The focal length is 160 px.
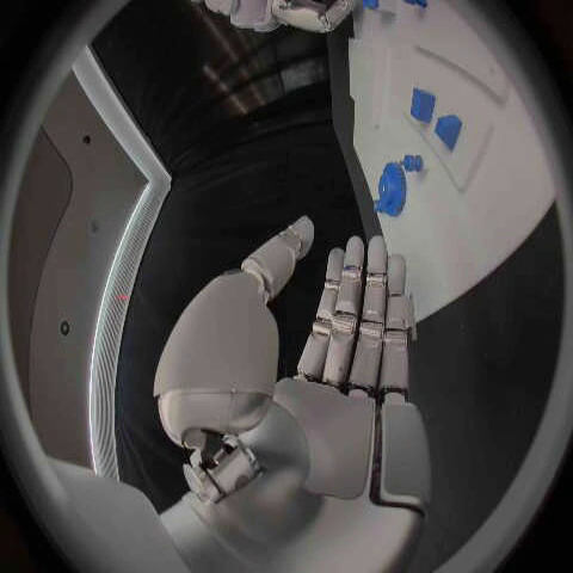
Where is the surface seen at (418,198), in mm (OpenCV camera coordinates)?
(138, -76, 133)

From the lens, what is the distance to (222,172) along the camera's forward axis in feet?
2.831

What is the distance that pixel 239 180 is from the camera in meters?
0.799

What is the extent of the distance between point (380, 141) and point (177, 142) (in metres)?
1.255

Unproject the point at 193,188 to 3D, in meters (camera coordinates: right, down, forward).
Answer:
(-0.647, -0.541, 0.926)

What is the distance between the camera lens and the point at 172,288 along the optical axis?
79.0cm

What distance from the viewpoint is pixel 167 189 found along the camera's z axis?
1.029 metres

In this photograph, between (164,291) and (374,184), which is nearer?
(374,184)

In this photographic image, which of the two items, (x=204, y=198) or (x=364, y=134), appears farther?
(x=204, y=198)

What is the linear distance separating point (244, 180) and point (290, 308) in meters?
0.606

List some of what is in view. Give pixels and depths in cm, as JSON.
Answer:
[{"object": "stub", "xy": [390, 186], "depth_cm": 15.8}]

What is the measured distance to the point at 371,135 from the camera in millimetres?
215

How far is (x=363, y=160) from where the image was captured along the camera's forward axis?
0.931 ft

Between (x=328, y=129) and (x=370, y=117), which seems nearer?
(x=370, y=117)

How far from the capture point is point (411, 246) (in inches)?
6.42

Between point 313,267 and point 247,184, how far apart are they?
51.3cm

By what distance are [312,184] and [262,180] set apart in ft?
0.851

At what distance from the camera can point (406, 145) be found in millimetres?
131
